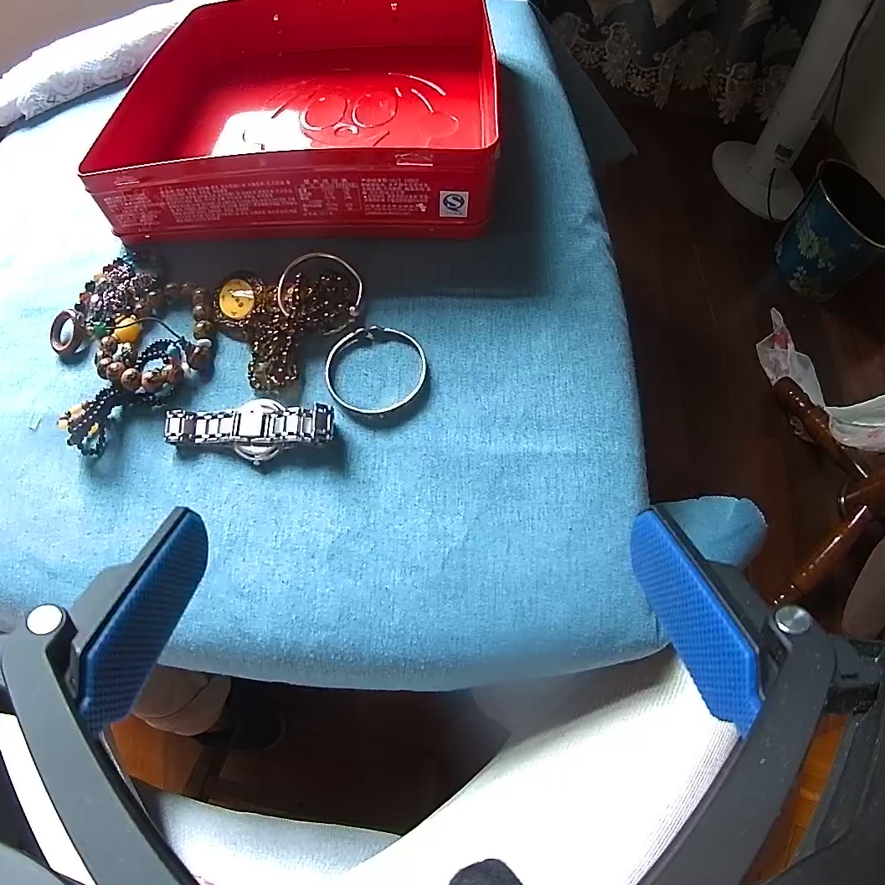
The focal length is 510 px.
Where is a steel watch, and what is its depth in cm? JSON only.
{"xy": [249, 425], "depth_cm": 23.1}
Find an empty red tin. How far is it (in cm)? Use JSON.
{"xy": [327, 73], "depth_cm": 36.8}
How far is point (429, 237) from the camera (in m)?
0.285
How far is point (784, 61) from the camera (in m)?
0.790
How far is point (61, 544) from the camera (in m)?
0.212
